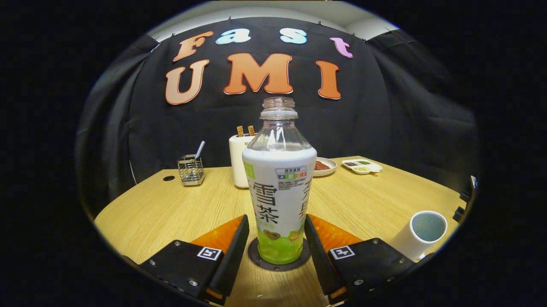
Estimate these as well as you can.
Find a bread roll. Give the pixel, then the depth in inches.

I don't see a bread roll.

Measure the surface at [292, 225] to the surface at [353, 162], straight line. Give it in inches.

About 22 inches

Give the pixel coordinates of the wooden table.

[170, 213]

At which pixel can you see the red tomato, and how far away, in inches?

I can't see the red tomato here.

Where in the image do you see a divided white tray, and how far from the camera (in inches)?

[362, 166], 19 inches

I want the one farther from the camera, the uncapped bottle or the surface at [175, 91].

The surface at [175, 91]

